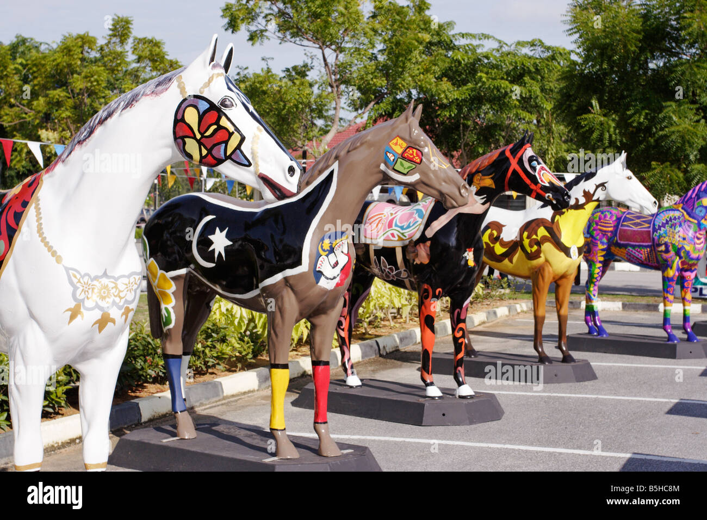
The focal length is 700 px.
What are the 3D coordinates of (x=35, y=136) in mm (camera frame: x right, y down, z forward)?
(-10700, -4139, 23469)

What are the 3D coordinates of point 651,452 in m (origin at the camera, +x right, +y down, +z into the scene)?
(2.22, 1.43, 5.19)

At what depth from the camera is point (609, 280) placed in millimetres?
20750

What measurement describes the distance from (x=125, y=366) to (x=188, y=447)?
2209mm

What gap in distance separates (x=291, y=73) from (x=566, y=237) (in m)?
13.0

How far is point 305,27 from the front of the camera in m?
18.1

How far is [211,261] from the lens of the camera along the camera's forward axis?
4.62 m

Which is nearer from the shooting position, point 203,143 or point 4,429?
point 203,143

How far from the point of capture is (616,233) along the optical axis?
10000 mm

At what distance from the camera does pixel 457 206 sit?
4.44 metres

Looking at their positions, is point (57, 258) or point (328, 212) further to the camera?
point (328, 212)

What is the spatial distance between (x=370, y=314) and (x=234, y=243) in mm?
6222

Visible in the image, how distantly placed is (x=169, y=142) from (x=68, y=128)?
20414mm

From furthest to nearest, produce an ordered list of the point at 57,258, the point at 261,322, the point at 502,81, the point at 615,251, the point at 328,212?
1. the point at 502,81
2. the point at 615,251
3. the point at 261,322
4. the point at 328,212
5. the point at 57,258

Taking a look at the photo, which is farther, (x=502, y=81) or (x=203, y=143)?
(x=502, y=81)

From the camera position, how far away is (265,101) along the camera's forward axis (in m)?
17.8

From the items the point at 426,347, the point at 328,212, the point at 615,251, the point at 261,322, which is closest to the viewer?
the point at 328,212

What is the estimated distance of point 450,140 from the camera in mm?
21516

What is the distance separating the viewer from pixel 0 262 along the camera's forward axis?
9.85 feet

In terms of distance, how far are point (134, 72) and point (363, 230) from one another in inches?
701

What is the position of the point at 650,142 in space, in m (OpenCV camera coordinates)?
(5.78, -2.28, 13.58)

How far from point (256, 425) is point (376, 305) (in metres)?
4.89

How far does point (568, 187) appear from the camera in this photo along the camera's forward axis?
847 cm
